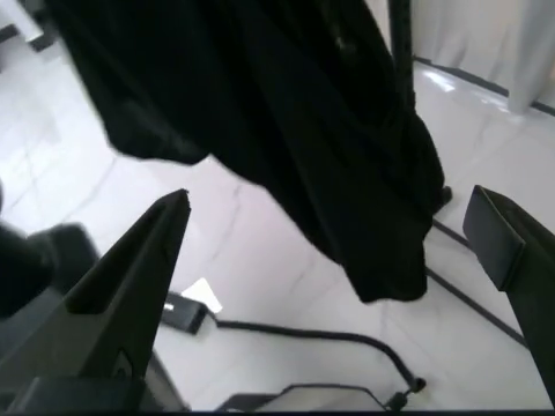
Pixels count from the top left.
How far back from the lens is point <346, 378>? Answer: 953 millimeters
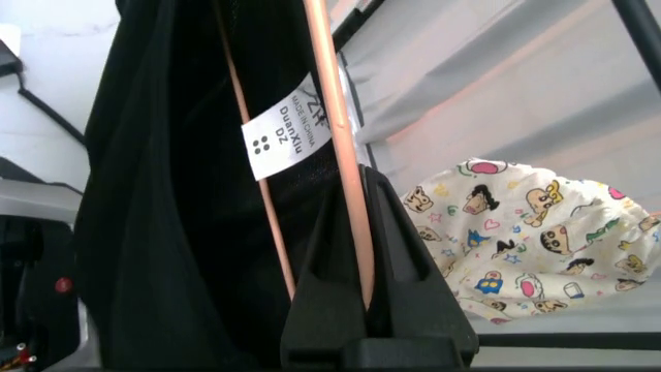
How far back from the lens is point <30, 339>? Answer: 699 millimeters
